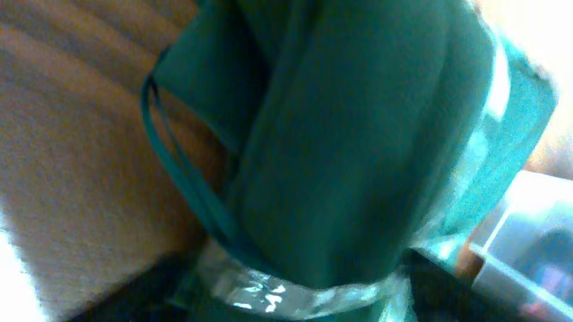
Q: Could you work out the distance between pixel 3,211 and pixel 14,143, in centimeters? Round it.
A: 2 centimeters
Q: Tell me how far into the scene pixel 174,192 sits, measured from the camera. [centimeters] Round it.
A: 9 centimeters
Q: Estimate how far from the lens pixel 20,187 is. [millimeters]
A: 73 millimeters
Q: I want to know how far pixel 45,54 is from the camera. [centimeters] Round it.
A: 7 centimeters
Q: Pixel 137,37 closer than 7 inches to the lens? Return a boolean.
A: true
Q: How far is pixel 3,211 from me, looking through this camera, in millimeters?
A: 73 millimeters
